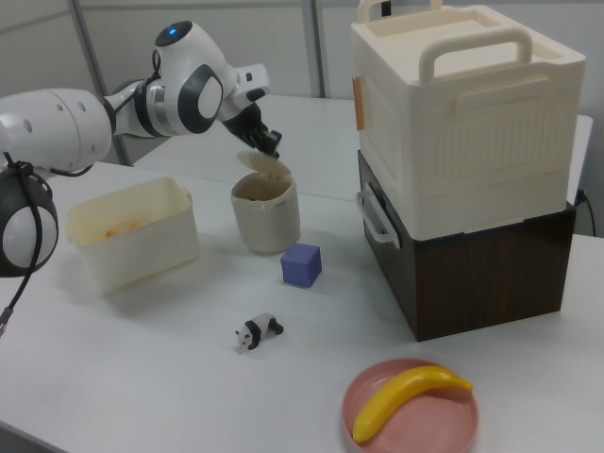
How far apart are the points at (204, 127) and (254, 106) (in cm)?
16.1
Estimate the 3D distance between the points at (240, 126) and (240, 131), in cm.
1.2
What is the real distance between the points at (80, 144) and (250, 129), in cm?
41.0
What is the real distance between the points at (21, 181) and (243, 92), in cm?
47.0
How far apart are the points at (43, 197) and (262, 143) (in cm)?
55.8
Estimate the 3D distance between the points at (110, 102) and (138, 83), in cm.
6.9
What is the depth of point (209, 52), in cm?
94.1
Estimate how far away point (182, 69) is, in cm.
90.6
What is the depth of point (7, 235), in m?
0.591
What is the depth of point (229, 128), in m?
1.078
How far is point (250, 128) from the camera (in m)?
1.077
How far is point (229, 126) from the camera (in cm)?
107.0
